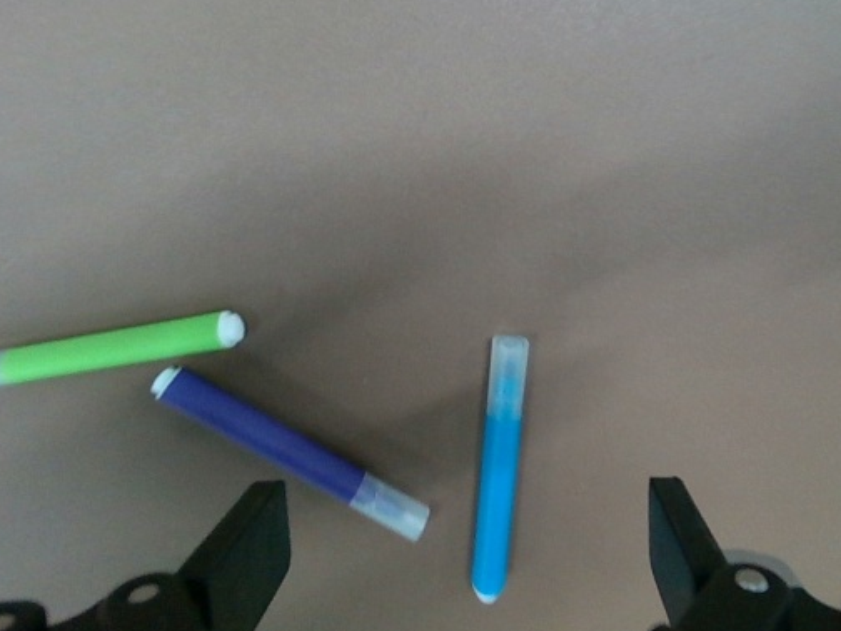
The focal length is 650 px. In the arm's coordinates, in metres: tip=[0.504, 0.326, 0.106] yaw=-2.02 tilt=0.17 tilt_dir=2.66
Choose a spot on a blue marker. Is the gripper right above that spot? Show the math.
Blue marker: pixel (509, 348)
Spot straight below the gripper: (484, 322)
Offset right in the image: about 0.010 m
Offset up in the image: about -0.010 m
Image right, in the arm's axes = (cos(yaw), sin(yaw)) = (cos(-2.02), sin(-2.02)) = (-0.434, -0.901)
Image up, in the arm's axes = (-sin(yaw), cos(yaw)) = (0.901, -0.434)
Move = offset right * image right + offset up * image up = 0.010 * (-0.434, -0.901) + (-0.010) * (0.901, -0.434) = (-0.013, -0.005) m
New position = tip + move = (0.504, 0.326) + (-0.013, -0.005) = (0.491, 0.321) m
Length of the move = sqrt((-0.013)^2 + (-0.005)^2) = 0.014 m
Lined up (within 0.02 m)? 0.014 < 0.02, so yes
